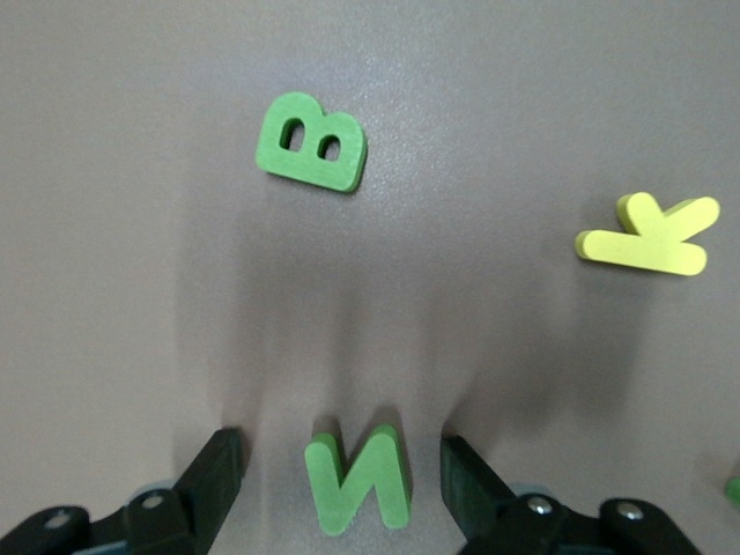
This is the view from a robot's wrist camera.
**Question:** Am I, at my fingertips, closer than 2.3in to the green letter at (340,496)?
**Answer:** yes

